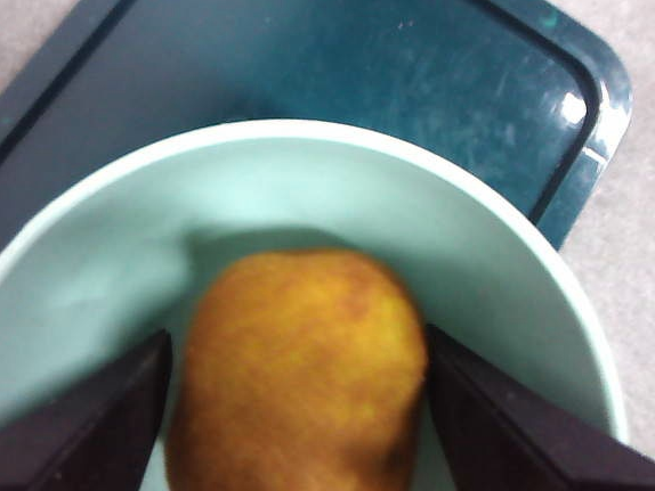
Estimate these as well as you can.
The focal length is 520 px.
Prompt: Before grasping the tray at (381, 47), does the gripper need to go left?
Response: no

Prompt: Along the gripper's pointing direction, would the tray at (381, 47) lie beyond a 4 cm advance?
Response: yes

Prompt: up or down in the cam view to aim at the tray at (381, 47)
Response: Up, in the image.

